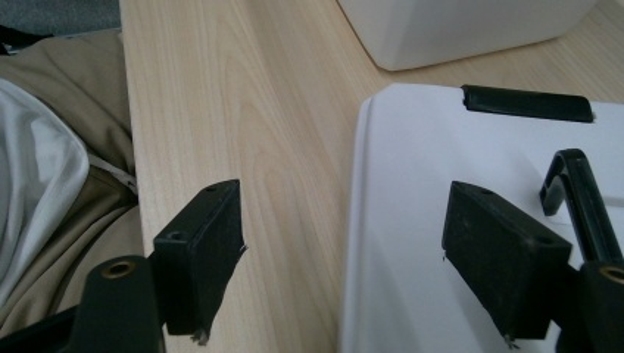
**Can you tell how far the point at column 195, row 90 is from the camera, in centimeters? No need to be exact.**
20 centimeters.

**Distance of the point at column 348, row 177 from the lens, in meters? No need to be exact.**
0.18 meters.

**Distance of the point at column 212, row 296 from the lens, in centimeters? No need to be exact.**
8 centimeters.

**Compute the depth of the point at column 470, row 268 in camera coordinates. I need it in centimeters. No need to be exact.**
9 centimeters.

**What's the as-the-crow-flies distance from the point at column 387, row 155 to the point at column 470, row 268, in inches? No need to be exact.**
3 inches.

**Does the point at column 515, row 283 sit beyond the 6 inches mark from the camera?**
No.

